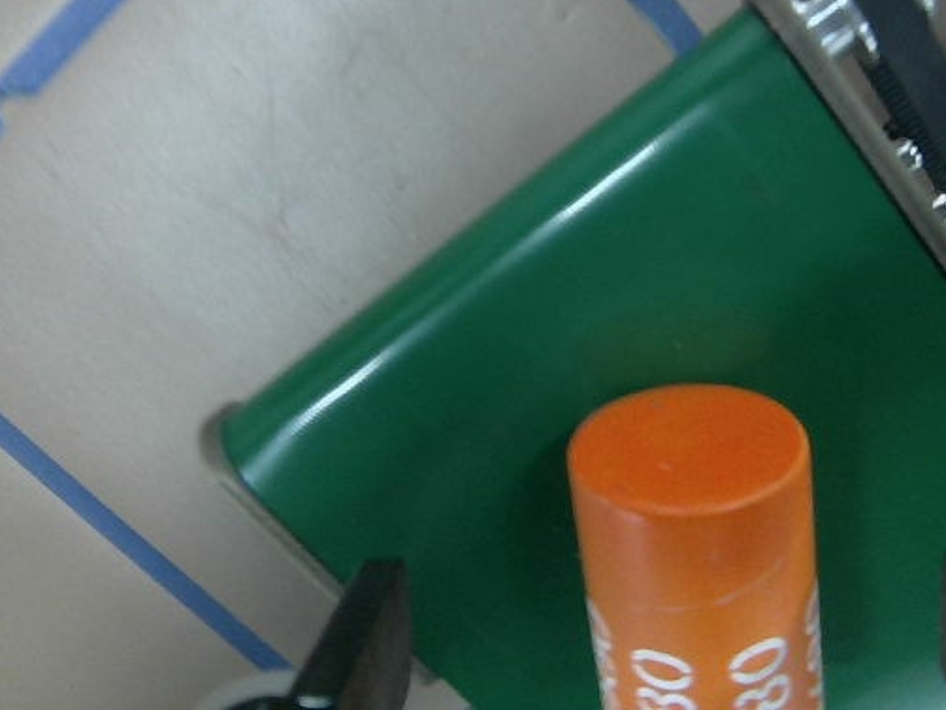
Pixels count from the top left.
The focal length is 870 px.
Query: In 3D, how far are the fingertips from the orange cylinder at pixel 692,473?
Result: Distance is 0.8 in.
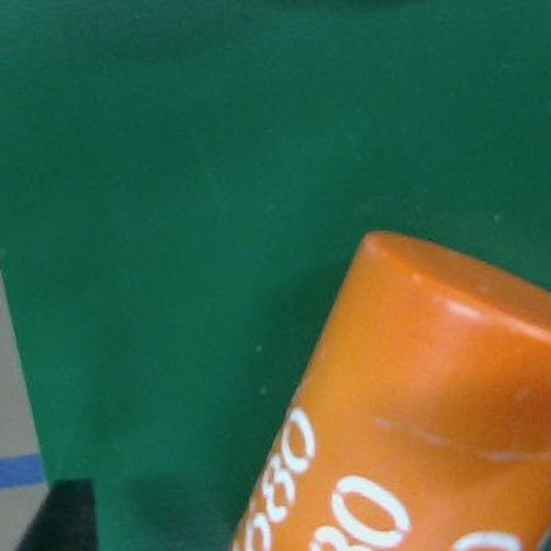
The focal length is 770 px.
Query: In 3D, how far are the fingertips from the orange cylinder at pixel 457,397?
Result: Distance is 2.3 in.
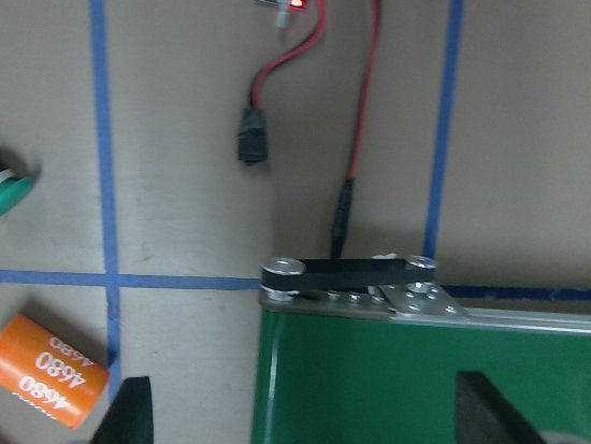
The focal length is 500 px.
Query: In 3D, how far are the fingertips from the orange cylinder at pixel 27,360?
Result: Distance is 10.1 in.
